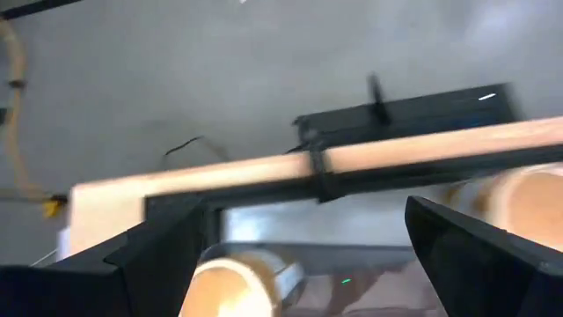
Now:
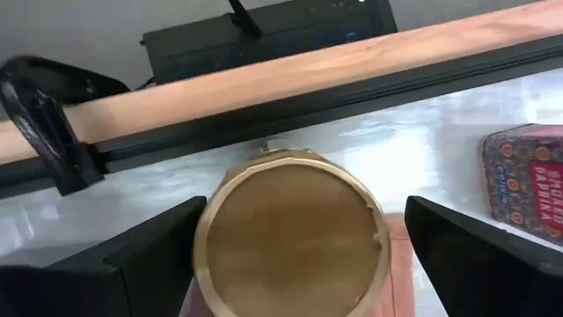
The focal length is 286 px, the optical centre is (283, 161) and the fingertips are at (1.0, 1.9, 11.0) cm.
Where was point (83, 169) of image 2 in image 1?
[333, 187]
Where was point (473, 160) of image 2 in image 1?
out of view
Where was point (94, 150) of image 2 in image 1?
[341, 176]
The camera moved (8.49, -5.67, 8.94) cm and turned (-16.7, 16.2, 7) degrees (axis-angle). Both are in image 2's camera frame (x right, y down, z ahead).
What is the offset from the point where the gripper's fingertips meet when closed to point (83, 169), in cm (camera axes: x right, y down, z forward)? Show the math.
Same point in image 1: (333, 187)
Lens distortion: small
Corrected for the turn = (333, 187) rotated by (16.7, -16.2, -7) degrees = (249, 101)
Shift in x = 249 - 83 = 166 px
Pixels from centre = 249 - 283 = -34 px
Depth = (focal length * move right - pixels from centre * move ahead) / shift = (286 * 8.49 - (-34) * 8.94) / 166 = (2428.14 - (-303.96)) / 166 = 2732.1 / 166 = 16.5 cm
Right of the camera ~ -11.8 cm
Down from the camera ~ 0.5 cm
From the fingertips = (right, down, depth) - fingertips = (-11.8, 0.5, 16.5) - (1.0, 1.9, 11.0) = (-12.8, -1.4, 5.5) cm
If I closed now, would that point be between the fingertips? no
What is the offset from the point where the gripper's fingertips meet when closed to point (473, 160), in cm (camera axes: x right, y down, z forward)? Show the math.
Same point in image 1: out of view, so can't triangulate
Depth ~ 19.7 cm
Right of the camera = (x - centre x) * depth / focal length = (473 - 283) * 19.7 / 286 = 13.1 cm
Down from the camera = (y - centre y) * depth / focal length = (160 - 161) * 19.7 / 286 = -0.1 cm
From the fingertips = (right, down, depth) - fingertips = (13.1, -0.1, 19.7) - (1.0, 1.9, 11.0) = (12.1, -2.0, 8.7) cm
If I closed now, would that point be between the fingertips? no
